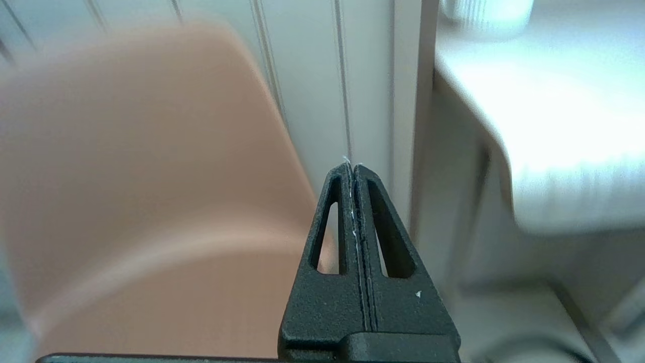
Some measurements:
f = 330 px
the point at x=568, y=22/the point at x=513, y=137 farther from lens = The point at x=568, y=22
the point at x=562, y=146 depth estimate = 252 mm
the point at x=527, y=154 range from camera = 253 mm
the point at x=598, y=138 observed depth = 249 mm
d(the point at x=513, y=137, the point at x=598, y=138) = 63 mm
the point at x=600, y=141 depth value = 249 mm
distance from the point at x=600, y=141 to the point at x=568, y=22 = 201 mm
